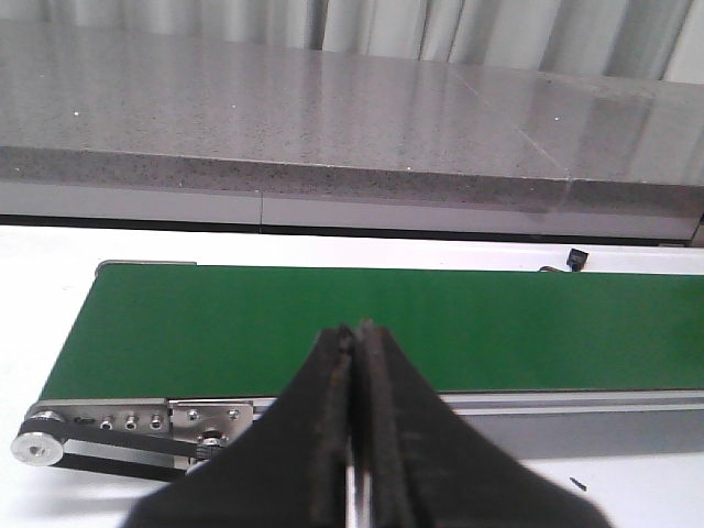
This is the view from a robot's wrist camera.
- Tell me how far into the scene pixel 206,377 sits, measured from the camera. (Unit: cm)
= 36
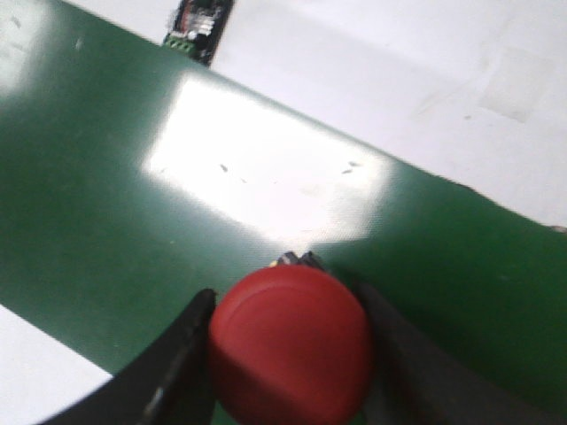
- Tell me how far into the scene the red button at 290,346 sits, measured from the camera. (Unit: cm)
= 9
